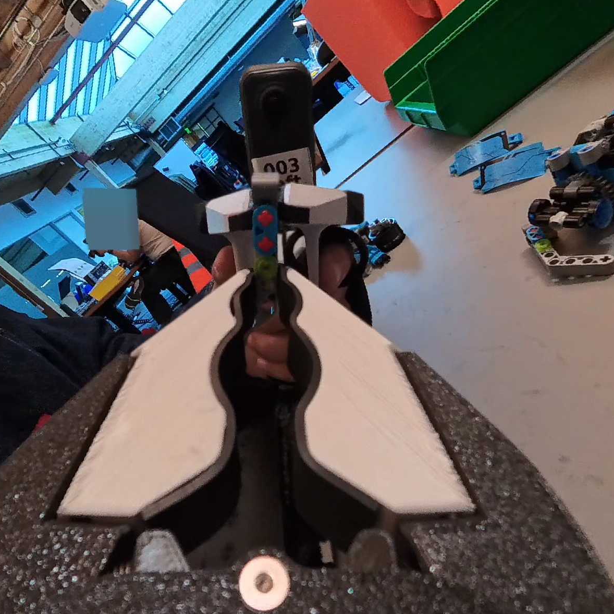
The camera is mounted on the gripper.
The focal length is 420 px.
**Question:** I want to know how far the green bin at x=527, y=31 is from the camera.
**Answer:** 46.1 centimeters

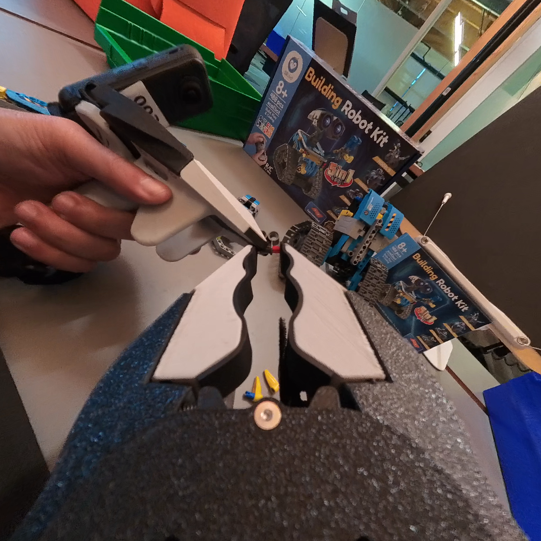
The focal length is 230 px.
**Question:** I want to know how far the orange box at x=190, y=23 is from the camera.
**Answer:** 51.3 centimeters

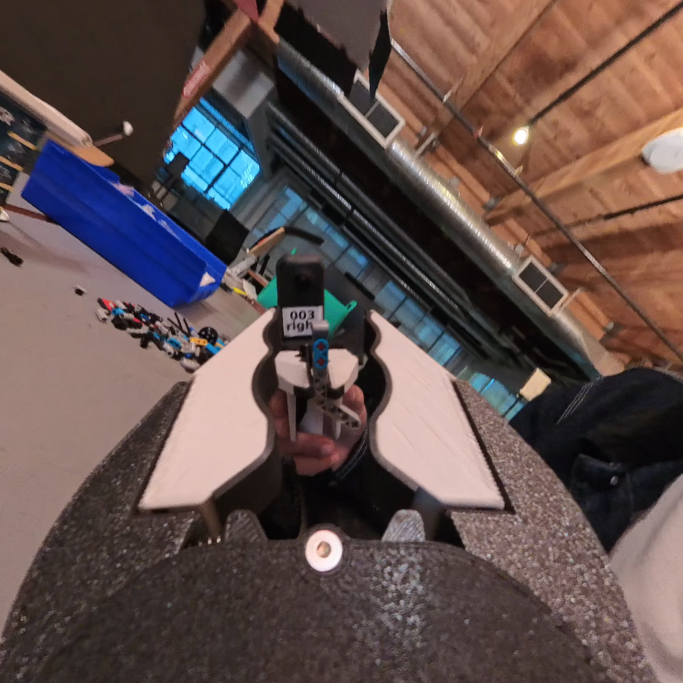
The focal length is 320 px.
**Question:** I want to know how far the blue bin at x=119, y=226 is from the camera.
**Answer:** 49.0 centimeters

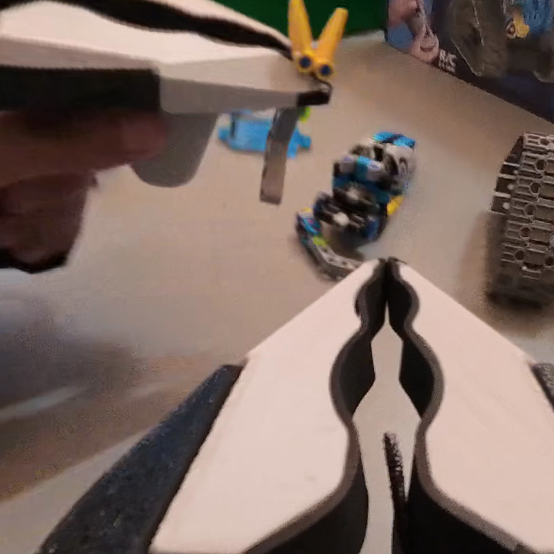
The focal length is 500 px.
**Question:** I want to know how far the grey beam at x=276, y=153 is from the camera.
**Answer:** 21.9 centimeters

